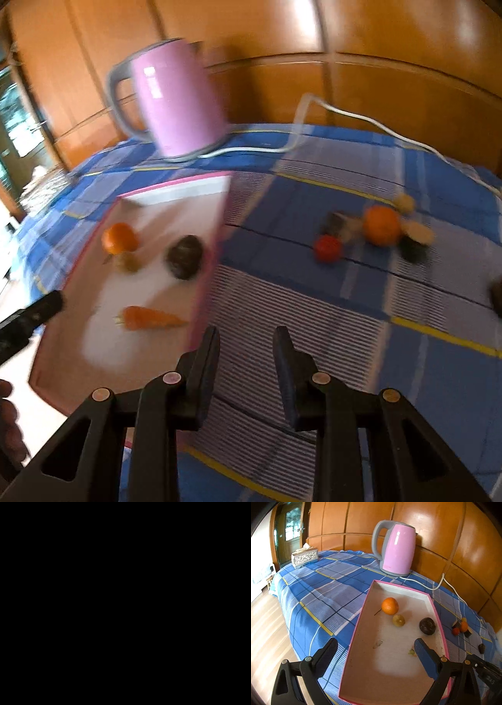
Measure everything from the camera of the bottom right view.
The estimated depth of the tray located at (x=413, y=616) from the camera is 238 mm.
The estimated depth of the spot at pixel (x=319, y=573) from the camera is 349 mm.
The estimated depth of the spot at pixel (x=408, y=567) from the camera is 376 mm.
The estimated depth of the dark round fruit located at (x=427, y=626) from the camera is 194 mm.
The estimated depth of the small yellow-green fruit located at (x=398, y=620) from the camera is 196 mm.
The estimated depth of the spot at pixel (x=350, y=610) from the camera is 226 mm.
